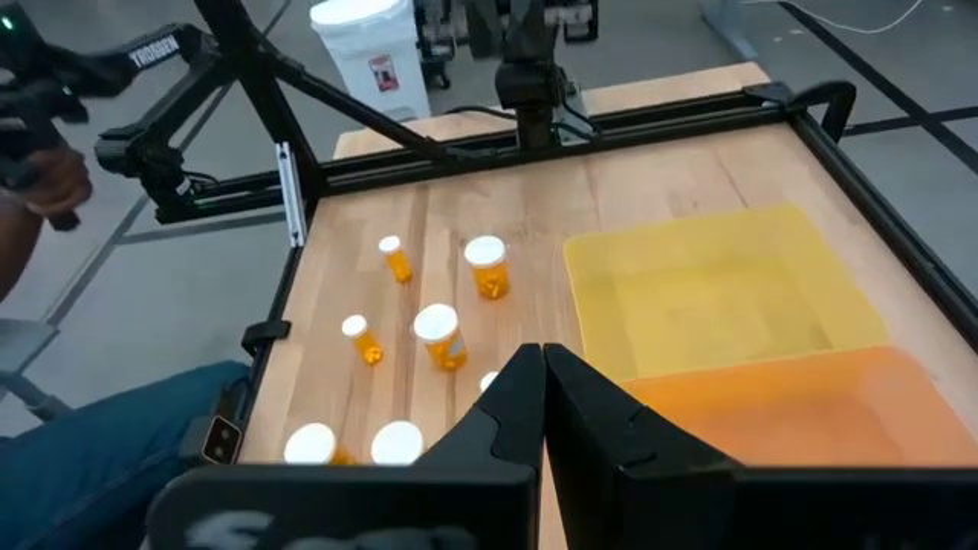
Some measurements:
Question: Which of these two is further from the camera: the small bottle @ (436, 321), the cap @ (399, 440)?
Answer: small bottle

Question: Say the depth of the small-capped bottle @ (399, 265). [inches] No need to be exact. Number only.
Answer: 24

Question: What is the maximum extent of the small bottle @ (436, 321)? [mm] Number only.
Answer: 72

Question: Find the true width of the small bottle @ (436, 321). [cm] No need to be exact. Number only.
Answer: 4

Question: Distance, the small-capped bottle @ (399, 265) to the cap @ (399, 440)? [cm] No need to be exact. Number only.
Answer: 25

